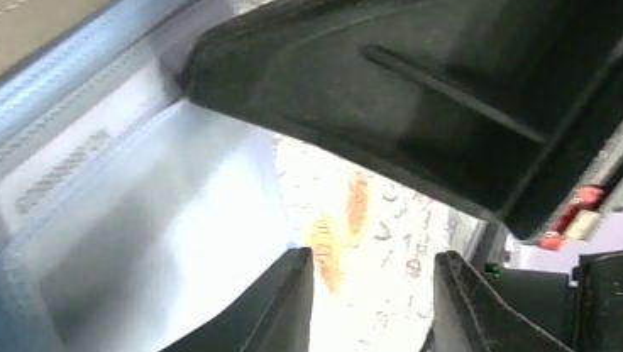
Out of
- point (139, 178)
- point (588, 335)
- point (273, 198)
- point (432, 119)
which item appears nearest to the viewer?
point (139, 178)

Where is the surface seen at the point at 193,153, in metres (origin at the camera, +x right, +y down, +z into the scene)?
(-0.025, -0.005, 0.160)

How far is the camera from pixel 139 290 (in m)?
0.146

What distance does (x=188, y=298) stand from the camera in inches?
6.41

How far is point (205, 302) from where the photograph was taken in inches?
6.67

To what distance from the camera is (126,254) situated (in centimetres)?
14.2

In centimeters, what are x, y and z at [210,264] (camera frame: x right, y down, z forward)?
(-2.3, 2.0, 17.0)

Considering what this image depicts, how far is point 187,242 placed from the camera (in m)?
0.160

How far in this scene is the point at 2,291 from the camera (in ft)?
0.376

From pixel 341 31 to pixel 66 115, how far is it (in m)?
0.055

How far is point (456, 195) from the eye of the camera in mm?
168

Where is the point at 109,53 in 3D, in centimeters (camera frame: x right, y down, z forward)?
(-3.7, -2.2, 13.7)

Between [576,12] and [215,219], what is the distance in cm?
9.5

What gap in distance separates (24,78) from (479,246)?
18.02 inches

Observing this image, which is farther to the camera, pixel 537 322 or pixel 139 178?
pixel 537 322

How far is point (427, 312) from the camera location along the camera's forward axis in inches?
16.05

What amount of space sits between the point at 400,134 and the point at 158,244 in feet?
0.193

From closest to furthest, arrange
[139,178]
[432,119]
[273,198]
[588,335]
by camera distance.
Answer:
[139,178] → [432,119] → [273,198] → [588,335]

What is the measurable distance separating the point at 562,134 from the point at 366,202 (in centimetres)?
13.9

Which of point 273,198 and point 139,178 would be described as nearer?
point 139,178

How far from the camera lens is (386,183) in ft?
1.054

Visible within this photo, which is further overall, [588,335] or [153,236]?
[588,335]
